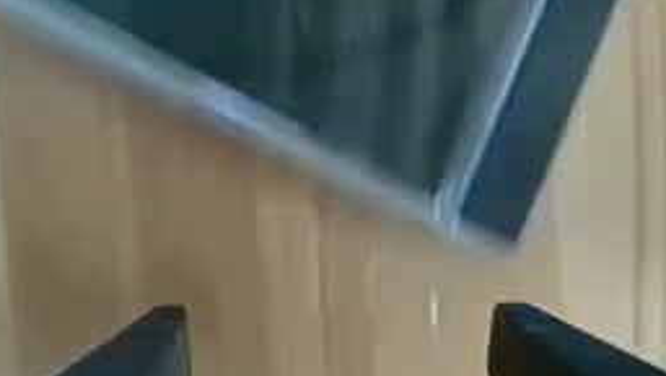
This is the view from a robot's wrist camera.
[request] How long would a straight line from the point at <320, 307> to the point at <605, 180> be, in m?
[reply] 0.056 meters
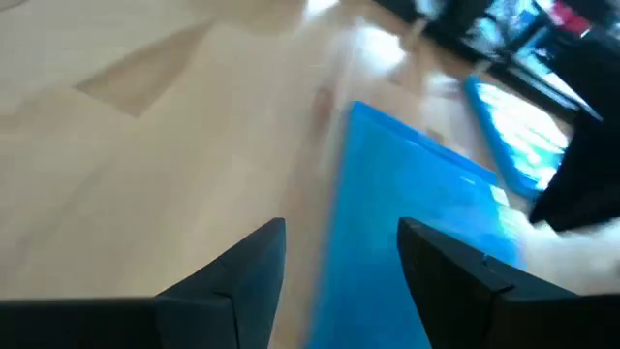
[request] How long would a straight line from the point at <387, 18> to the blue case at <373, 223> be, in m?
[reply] 0.321 meters
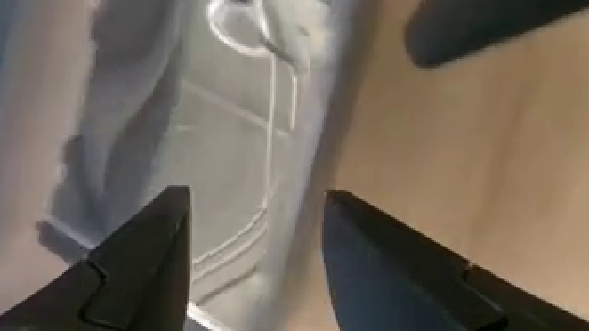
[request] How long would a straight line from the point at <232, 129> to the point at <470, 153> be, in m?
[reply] 0.090 meters
